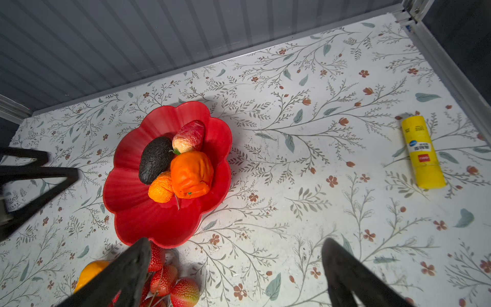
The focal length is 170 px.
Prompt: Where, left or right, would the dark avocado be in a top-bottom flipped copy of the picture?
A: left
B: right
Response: A

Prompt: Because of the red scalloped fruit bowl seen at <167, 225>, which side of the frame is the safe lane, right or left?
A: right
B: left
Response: A

